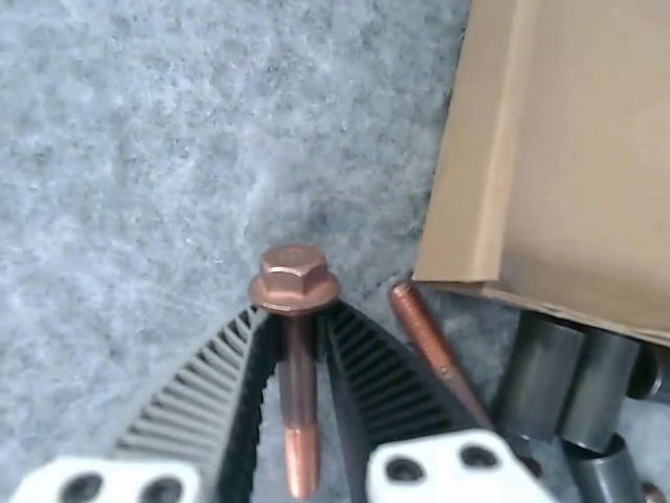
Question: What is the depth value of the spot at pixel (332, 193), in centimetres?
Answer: About 13.3 cm.

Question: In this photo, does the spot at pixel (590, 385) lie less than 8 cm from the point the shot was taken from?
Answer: Nope.

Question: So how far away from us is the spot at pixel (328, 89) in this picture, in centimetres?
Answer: About 13.3 cm.

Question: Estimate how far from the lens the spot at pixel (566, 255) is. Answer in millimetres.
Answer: About 137 mm.

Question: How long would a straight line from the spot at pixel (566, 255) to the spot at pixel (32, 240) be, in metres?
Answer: About 0.149 m.

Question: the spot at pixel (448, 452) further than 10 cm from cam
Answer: Nope.

